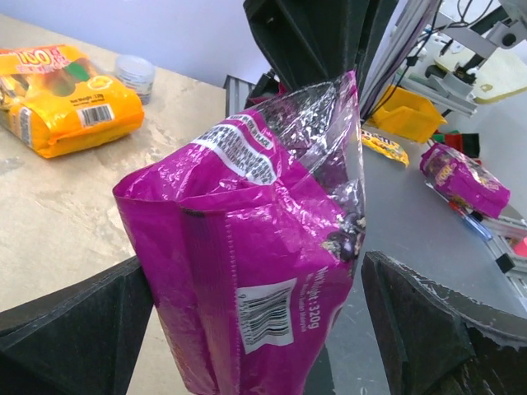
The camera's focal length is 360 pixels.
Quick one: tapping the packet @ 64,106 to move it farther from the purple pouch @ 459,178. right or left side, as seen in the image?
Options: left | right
right
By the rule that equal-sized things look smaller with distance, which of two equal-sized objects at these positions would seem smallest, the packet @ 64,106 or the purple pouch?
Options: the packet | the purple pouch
the purple pouch
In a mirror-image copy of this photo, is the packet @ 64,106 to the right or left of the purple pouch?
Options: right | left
right
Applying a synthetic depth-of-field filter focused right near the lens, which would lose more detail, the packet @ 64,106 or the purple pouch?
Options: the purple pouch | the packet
the purple pouch
